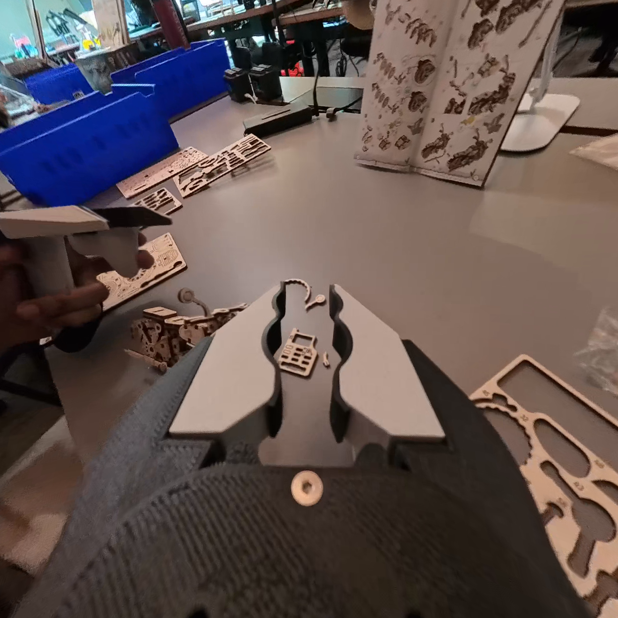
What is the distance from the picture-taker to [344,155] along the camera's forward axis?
0.391m

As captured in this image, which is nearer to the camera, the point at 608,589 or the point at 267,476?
the point at 267,476

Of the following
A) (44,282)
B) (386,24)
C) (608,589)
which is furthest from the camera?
(386,24)

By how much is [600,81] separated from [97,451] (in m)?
0.739

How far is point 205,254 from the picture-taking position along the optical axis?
1.022ft

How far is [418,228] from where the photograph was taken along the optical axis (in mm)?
267

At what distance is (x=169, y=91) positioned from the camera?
0.688 metres

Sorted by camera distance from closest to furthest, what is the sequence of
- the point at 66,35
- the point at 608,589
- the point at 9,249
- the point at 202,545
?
the point at 202,545 < the point at 608,589 < the point at 9,249 < the point at 66,35

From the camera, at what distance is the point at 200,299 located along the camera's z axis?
0.875 feet

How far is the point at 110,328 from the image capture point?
26.7 cm

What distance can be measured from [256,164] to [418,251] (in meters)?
0.329

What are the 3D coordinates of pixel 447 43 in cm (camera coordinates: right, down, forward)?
(13.6, -26.0, 25.4)

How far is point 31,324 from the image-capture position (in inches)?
8.89

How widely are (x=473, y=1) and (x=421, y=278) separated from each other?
9.99 inches

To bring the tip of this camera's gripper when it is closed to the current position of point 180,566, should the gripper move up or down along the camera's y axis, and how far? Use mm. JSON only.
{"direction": "down", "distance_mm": 55}

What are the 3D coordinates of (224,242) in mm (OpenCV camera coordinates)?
(-104, -82, 319)

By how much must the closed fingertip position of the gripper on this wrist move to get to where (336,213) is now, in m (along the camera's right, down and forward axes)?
(0.032, -0.100, 0.157)

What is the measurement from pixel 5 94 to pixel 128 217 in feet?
6.849

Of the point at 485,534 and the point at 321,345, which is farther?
the point at 321,345

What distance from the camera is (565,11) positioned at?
134.4 cm

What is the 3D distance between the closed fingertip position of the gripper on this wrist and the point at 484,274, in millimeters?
162

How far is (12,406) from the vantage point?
1105mm

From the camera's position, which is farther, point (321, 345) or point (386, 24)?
point (386, 24)

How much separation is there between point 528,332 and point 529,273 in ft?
0.190

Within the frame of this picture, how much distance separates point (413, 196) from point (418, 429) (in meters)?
0.299

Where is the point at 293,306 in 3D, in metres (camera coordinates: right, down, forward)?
(-0.015, -0.002, 0.238)

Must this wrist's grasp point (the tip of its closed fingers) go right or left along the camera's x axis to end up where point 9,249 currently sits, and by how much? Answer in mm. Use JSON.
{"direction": "left", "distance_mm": 197}
